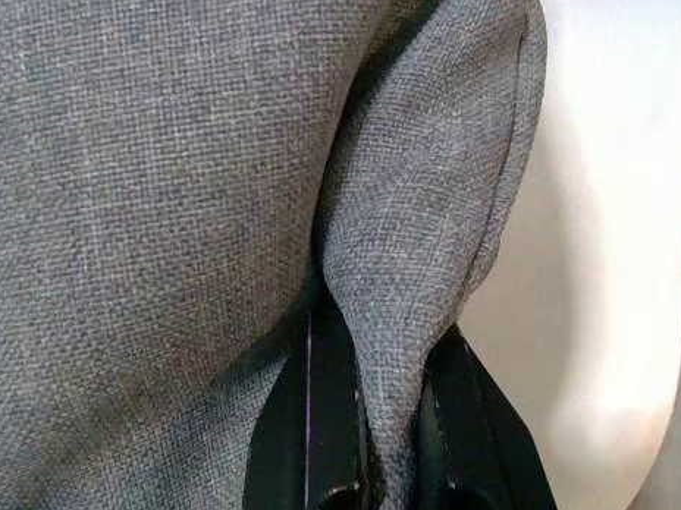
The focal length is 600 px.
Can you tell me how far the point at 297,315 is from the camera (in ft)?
0.30

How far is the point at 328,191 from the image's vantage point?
0.294ft

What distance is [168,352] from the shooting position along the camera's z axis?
7.9cm

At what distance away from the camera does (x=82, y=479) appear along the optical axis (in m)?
0.08

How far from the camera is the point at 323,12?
0.235 feet

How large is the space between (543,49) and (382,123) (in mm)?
39

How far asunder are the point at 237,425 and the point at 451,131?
0.184 feet

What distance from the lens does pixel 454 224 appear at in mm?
85

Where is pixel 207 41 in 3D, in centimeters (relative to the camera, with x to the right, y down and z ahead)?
(-1.6, -2.6, 7.0)

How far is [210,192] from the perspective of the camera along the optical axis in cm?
7.1

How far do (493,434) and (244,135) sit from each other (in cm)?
4.7

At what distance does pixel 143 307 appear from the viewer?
0.239ft

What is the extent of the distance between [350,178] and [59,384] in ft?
0.16

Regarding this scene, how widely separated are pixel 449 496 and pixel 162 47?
0.06 meters

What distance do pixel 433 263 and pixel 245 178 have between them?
0.092ft

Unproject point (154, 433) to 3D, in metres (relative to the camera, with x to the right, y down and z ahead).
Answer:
(-0.027, 0.026, 0.088)

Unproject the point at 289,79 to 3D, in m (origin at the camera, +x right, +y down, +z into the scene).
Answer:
(-0.006, -0.021, 0.072)

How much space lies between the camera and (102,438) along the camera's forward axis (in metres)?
0.08
